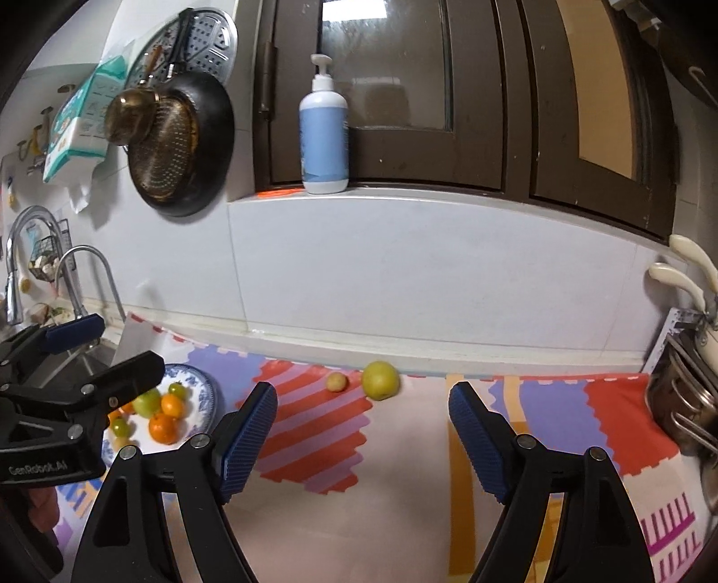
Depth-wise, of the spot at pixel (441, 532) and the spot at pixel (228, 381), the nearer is the spot at pixel (441, 532).
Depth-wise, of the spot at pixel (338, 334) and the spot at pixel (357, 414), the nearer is the spot at pixel (357, 414).
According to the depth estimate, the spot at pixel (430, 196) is 30.2 cm from the camera.
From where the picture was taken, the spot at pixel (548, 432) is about 27.5 cm away.
